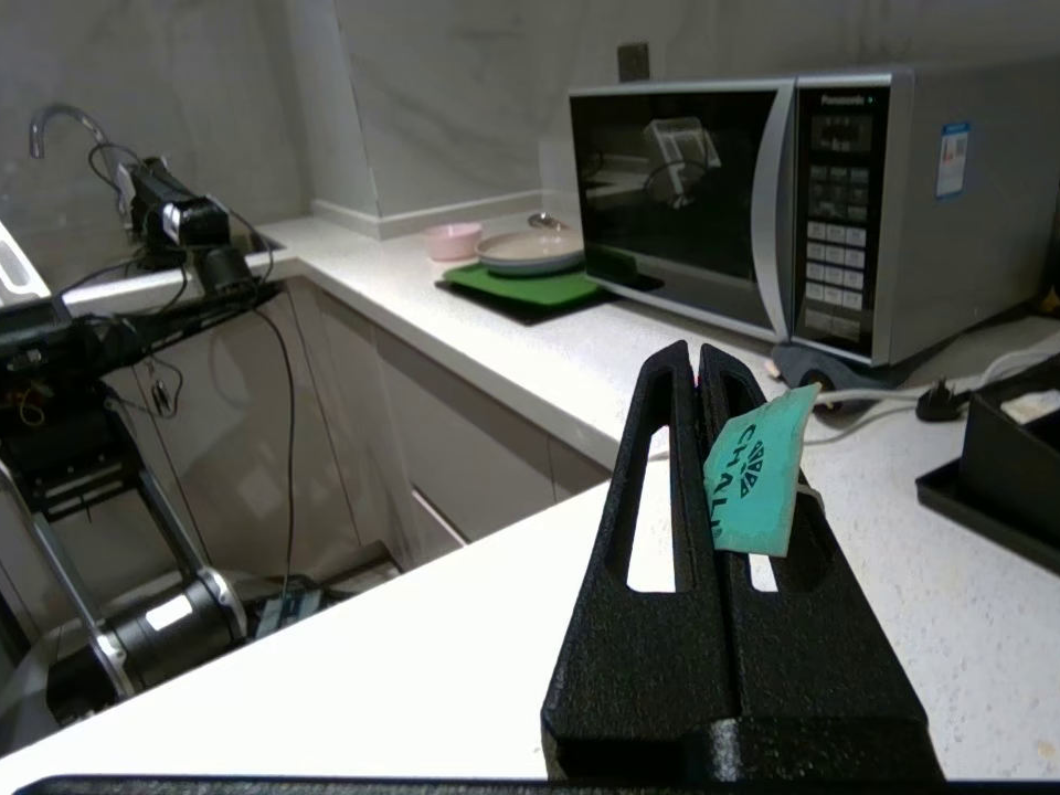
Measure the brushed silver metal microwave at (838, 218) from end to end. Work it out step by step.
True size ≈ 56.1 cm
Opposite edges: (584, 235), (1054, 204)
Size in the image = √((1054 - 584)² + (235 - 204)²) = 471 px
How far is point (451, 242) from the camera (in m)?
1.290
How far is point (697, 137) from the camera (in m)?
0.760
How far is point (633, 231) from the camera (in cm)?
89.9
